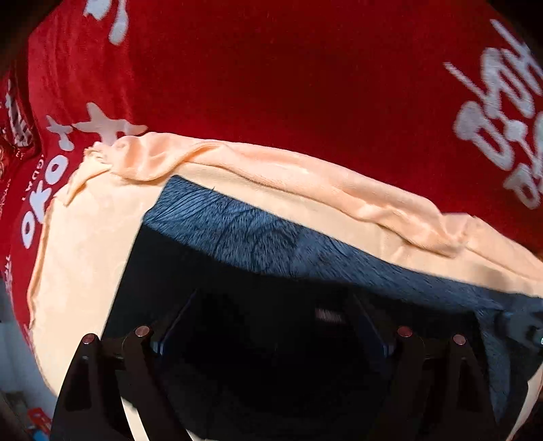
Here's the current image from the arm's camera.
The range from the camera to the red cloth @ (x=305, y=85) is 0.11 m.
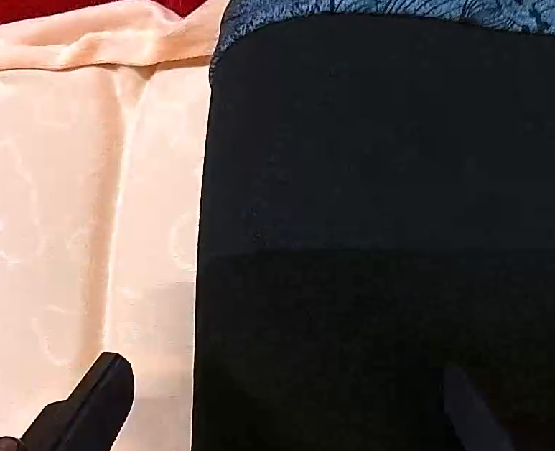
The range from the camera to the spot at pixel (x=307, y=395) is 0.12 m.
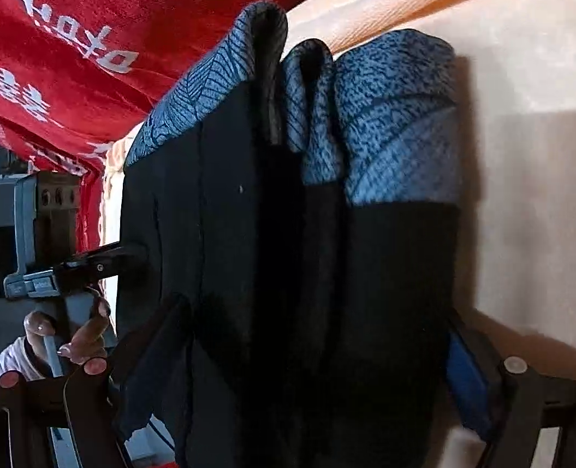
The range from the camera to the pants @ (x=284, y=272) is 0.10 m.
